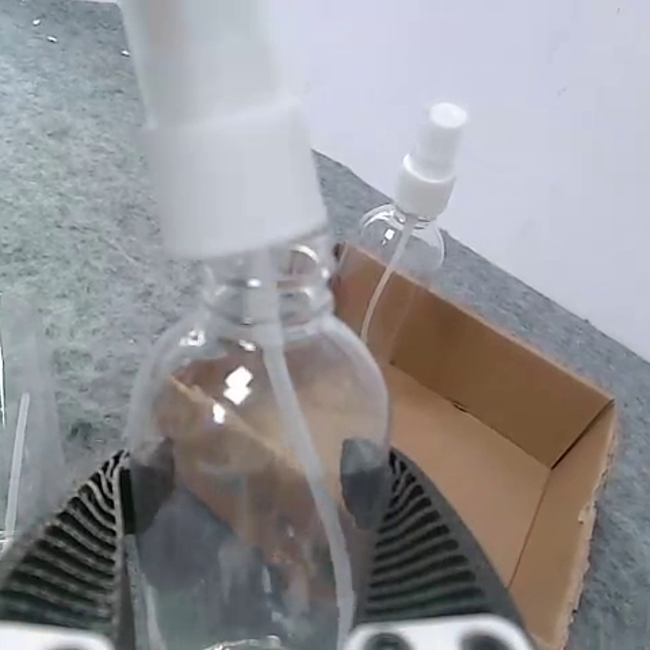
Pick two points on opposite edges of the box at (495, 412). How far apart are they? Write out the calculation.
Physical span ≈ 13.2 cm
Endpoints: (398, 276), (589, 542)
Span in the image = sqrt((589 - 398)^2 + (542 - 276)^2) = 327 px
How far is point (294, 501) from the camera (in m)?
0.099
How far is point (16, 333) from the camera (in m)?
0.292
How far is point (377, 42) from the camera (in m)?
0.506
